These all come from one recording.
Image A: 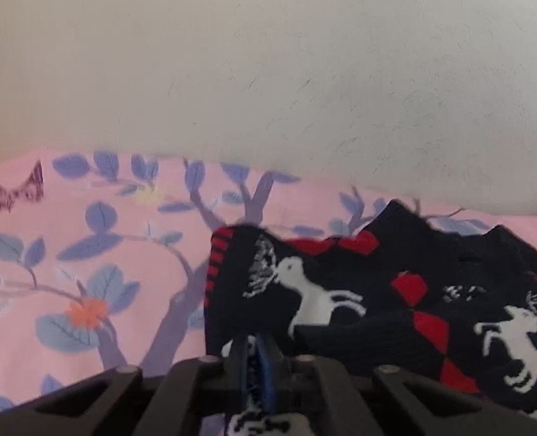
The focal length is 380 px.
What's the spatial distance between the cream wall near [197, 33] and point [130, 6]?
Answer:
Approximately 2.5 in.
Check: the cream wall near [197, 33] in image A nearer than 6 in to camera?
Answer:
no
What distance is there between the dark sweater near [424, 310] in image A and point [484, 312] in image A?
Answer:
It comes to 1.5 in.
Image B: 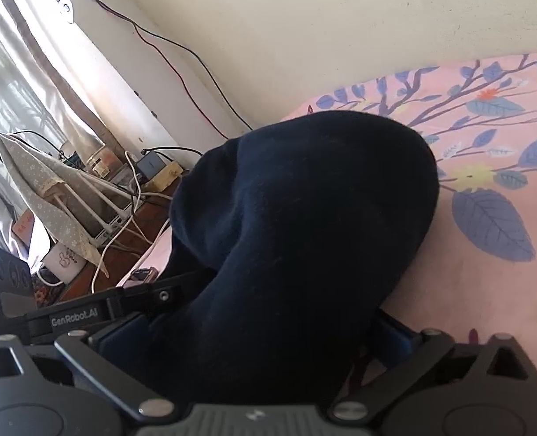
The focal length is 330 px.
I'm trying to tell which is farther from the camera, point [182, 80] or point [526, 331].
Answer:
That's point [182, 80].
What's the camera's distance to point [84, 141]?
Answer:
Maybe 35.3 in.
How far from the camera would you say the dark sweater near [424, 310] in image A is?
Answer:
7.2 in, roughly.
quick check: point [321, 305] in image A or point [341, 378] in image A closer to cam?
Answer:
Looks like point [341, 378] in image A.
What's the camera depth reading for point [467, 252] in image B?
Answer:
Depth: 5.2 in.
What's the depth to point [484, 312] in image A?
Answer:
Maybe 7.0 in.
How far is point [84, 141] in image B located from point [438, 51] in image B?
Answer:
About 38.0 in, straight-line.
